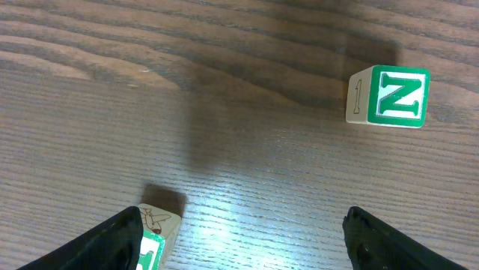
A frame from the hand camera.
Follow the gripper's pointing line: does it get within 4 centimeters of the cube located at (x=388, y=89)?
no
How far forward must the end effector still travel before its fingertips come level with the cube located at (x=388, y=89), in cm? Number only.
4.8
